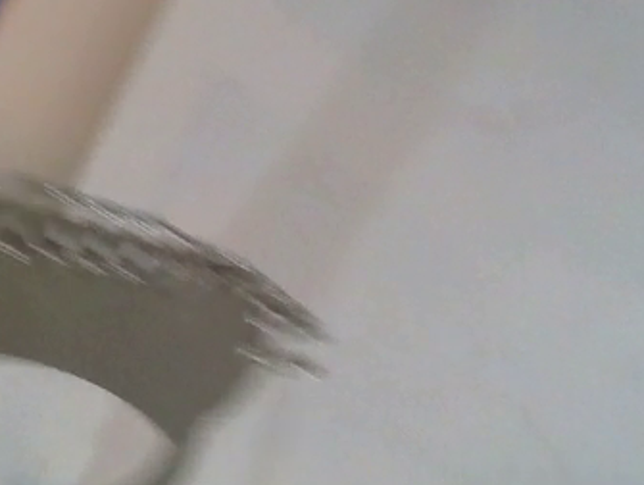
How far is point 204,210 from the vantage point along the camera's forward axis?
58.1 centimetres

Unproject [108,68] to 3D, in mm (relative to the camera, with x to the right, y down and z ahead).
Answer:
(-230, -188, 800)

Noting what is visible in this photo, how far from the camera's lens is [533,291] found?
0.380m

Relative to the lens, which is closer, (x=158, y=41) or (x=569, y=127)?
(x=569, y=127)

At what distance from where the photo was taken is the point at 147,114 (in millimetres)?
697

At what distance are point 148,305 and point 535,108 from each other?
0.312 meters

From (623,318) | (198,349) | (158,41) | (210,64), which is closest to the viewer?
(198,349)

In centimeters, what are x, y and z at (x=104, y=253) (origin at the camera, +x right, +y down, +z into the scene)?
(-4.4, 0.2, 14.9)

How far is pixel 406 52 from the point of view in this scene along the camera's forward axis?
502 millimetres

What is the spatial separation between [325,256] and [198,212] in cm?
14.8

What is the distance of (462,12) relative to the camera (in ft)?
1.588

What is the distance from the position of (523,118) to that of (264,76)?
0.786 feet

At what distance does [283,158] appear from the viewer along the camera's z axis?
1.775 ft

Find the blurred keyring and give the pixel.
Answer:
[20, 276]

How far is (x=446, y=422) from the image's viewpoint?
0.381 meters

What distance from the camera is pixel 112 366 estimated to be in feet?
0.531

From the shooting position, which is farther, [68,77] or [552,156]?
[68,77]

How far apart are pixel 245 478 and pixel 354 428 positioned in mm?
83
